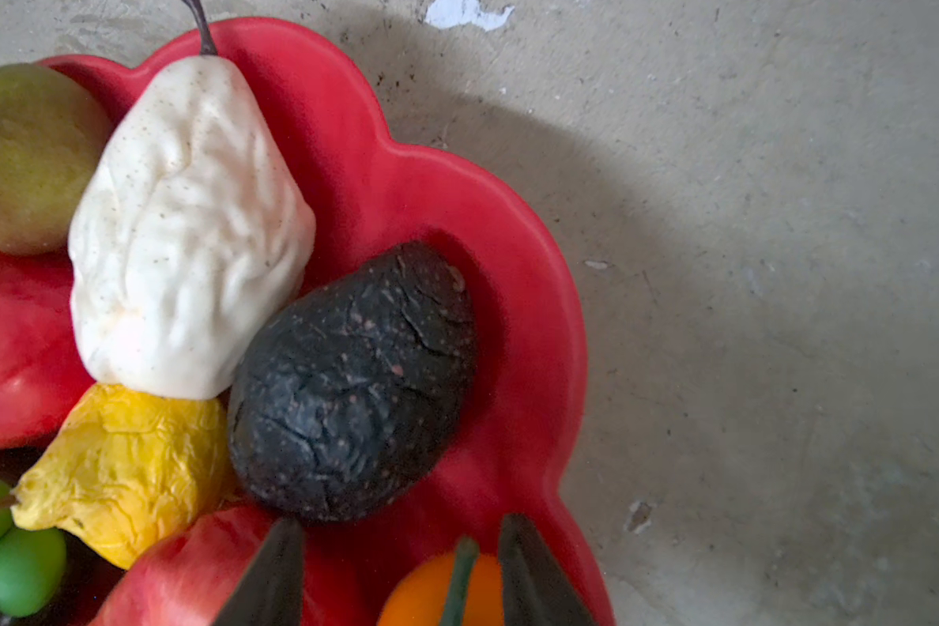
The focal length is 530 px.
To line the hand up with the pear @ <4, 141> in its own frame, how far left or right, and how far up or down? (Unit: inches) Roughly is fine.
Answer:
left: 4 inches, up: 2 inches
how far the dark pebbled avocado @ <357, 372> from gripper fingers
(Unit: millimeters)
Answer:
approximately 40 millimeters
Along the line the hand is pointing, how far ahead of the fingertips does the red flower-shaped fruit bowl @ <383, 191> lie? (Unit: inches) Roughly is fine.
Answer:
approximately 3 inches
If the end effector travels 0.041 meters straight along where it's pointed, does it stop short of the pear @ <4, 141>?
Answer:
yes
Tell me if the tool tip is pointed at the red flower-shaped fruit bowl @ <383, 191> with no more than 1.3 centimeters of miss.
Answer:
no
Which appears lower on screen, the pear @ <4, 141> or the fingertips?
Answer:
the fingertips
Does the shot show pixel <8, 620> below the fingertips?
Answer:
yes
